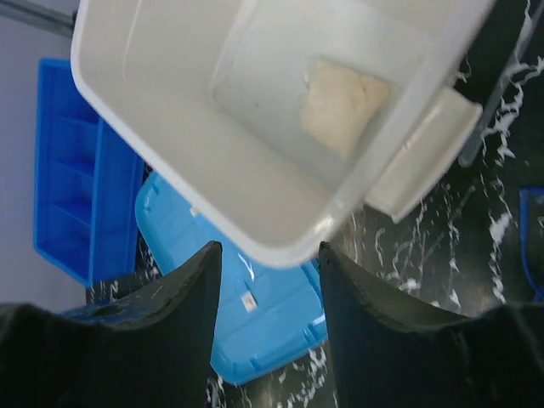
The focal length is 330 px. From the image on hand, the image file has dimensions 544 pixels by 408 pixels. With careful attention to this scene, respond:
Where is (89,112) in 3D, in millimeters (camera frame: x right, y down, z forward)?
(-345, -177, 613)

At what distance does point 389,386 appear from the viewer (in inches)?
2.60

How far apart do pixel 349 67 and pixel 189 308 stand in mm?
338

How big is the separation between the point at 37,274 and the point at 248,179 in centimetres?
58.6

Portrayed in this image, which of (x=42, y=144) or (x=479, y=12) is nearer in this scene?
(x=479, y=12)

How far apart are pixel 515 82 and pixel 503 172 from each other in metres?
0.078

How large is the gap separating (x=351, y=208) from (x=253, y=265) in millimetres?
270

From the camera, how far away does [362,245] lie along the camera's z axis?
37.6cm

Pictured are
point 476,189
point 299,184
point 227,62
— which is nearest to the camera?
point 476,189

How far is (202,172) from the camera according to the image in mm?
289

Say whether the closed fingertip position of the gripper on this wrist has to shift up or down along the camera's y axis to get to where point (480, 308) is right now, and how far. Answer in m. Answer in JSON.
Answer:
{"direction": "down", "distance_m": 0.079}

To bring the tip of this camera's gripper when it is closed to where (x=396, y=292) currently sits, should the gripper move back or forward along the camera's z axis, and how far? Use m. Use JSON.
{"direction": "back", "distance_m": 0.061}

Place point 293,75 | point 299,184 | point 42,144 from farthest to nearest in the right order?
point 42,144 → point 293,75 → point 299,184

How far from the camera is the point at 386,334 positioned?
6.2 centimetres

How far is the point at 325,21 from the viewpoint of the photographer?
1.211 ft

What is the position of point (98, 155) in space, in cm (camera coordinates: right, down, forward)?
(-26.0, -7.7, 48.5)

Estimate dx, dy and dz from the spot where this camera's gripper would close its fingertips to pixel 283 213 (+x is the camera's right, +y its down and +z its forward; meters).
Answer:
(0.009, -0.014, 0.137)

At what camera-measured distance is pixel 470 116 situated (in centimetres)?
19.2

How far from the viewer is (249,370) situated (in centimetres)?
47.0

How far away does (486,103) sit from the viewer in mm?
302

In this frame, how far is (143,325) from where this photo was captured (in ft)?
0.204

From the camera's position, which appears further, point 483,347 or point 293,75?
point 293,75

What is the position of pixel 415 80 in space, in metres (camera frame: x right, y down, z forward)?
(0.073, -0.067, 0.173)

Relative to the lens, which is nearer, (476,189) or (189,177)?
(189,177)

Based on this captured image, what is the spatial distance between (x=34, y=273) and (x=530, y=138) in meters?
0.813

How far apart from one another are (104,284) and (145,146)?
486 mm

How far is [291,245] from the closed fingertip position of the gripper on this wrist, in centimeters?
7.3
